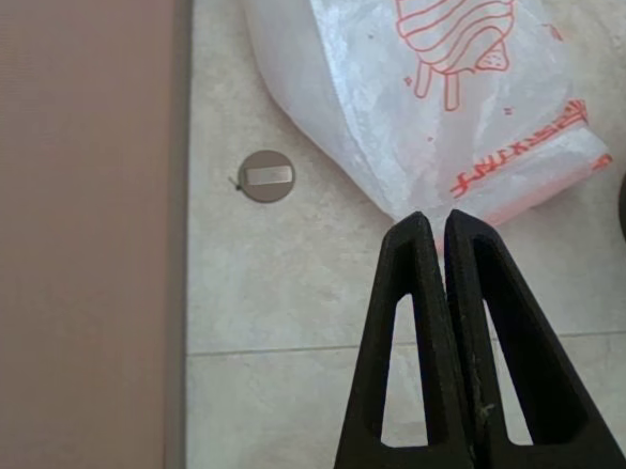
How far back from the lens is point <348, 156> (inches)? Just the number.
26.3

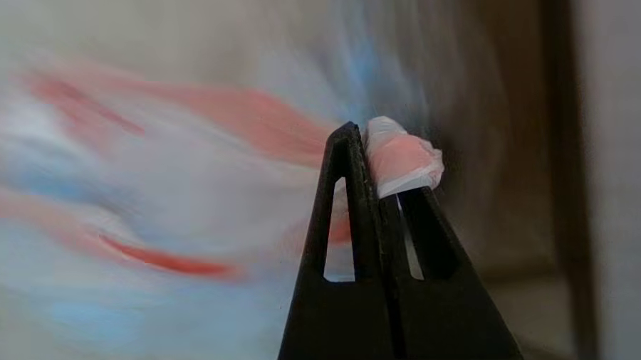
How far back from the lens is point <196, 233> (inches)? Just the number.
17.2

